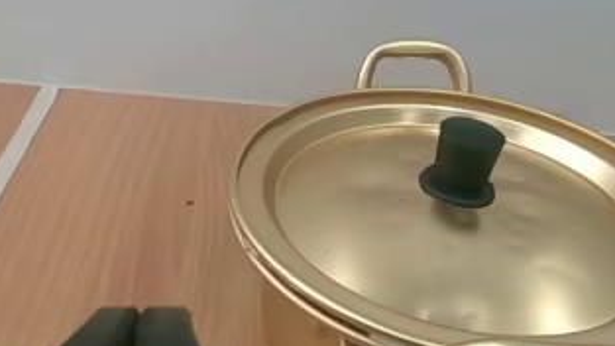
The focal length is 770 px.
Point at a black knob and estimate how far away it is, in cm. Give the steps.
Pixel: (464, 160)
Endpoints: (452, 205), (470, 118)
Size in the image = sqrt((470 - 452)^2 + (205 - 118)^2) = 89 px
True size ≈ 3.2 cm
Depth = focal length * true size / size in the image = 770 * 3.2 / 89 = 27.7 cm
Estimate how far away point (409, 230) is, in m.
0.261
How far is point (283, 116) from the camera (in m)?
0.328
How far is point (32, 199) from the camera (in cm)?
39.6
